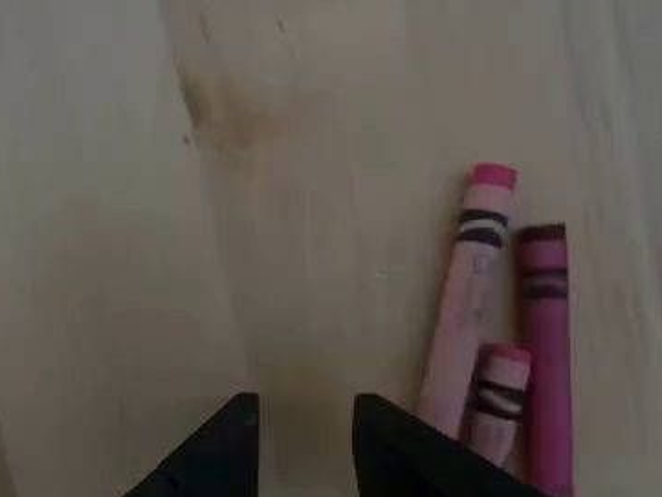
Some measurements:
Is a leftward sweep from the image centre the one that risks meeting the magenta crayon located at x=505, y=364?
no
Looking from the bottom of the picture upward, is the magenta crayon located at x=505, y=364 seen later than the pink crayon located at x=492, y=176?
no
